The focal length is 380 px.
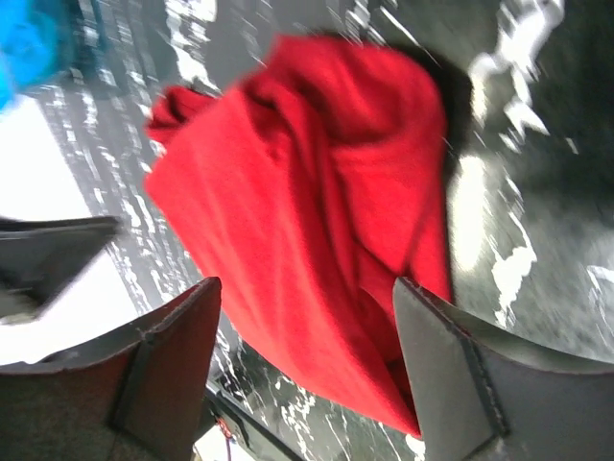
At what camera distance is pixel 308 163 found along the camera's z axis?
18.4 cm

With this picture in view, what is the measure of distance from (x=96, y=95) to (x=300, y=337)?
366 millimetres

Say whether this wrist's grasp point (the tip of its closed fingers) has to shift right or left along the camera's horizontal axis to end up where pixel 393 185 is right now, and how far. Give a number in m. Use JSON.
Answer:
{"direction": "right", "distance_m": 0.040}

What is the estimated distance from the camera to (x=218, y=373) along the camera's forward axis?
573 millimetres

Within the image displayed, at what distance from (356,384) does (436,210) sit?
0.368 feet

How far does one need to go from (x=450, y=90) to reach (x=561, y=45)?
40mm

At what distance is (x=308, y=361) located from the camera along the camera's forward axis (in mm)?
241

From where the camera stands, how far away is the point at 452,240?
0.183 m

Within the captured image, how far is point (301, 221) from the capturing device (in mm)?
188

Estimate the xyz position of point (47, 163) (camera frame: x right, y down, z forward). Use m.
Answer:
(-0.465, -0.125, 0.655)

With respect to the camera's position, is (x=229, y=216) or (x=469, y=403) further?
(x=229, y=216)

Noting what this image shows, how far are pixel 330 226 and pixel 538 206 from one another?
9.3cm

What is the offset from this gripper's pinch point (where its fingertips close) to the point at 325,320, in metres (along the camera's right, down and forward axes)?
(0.010, 0.026, 0.052)

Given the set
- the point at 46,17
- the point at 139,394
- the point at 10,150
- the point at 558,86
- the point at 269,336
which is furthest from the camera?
the point at 10,150

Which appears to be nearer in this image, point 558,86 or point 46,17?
point 558,86

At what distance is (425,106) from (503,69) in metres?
0.029

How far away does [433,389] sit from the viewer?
0.326 feet

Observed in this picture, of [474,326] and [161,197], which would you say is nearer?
[474,326]

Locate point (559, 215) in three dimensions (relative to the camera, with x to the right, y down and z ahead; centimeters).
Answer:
(9.7, -0.7, 14.5)

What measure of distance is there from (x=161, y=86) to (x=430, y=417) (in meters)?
0.311

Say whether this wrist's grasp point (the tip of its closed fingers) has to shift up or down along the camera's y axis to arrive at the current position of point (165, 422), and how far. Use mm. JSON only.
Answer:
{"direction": "down", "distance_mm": 26}

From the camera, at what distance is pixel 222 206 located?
249 mm

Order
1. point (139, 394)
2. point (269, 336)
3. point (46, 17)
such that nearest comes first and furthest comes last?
point (139, 394) → point (269, 336) → point (46, 17)

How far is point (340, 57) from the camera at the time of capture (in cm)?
16.9

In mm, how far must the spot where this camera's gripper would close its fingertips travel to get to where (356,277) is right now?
57

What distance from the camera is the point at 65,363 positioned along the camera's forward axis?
0.065m

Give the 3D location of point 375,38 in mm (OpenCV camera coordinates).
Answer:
(28, -86, 164)
